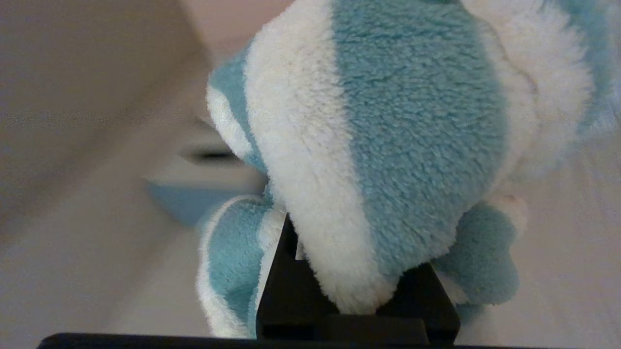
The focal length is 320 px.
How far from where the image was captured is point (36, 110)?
30.3 centimetres

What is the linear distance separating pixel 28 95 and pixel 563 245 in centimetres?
51.1

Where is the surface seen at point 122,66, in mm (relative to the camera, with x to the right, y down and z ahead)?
(-228, -135, 379)

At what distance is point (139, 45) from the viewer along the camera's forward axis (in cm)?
40.0

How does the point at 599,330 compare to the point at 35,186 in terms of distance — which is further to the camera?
the point at 35,186

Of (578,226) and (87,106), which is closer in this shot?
(578,226)

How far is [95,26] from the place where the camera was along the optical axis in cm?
35.0

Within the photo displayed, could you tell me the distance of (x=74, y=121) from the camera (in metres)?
0.33

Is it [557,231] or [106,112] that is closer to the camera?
[557,231]

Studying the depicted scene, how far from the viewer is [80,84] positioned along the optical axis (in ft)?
1.11

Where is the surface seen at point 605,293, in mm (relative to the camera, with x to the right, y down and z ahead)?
(228, 90, 244)

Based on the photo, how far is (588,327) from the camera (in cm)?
23.2

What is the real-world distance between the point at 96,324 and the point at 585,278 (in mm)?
454

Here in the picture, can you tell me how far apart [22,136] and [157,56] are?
0.19m

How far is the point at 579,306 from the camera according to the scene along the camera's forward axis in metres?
0.24

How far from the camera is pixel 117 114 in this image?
376 millimetres

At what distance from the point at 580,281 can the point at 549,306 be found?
1.38 inches

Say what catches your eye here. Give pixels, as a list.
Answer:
- fluffy blue-and-white striped cloth (388, 145)
